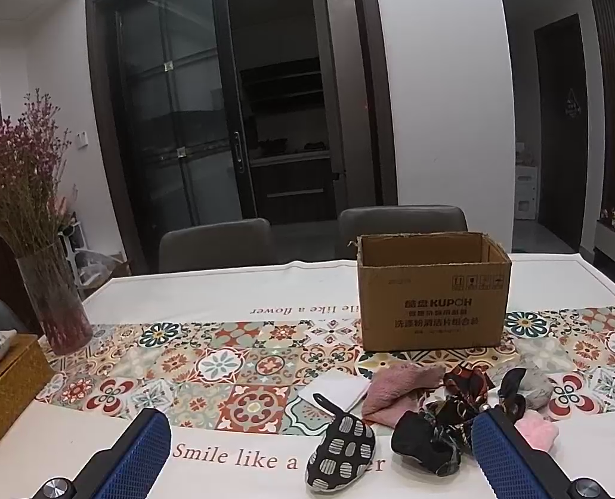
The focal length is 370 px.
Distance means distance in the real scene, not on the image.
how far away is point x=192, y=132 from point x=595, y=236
roughly 288.1 cm
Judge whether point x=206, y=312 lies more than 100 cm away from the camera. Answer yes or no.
no
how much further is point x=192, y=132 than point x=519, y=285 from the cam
roughly 113.1 cm
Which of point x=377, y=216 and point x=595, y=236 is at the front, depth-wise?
point x=377, y=216
